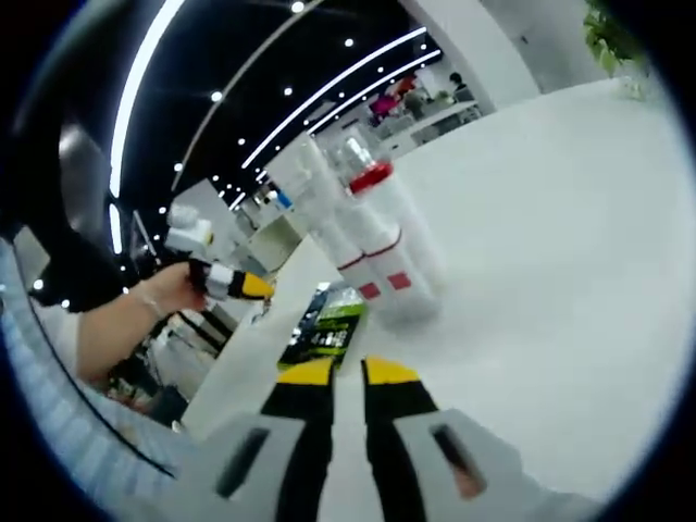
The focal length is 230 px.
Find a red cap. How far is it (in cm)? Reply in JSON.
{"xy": [377, 173], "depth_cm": 16.3}
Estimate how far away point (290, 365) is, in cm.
24.8
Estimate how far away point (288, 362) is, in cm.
25.6
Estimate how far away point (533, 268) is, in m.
0.149
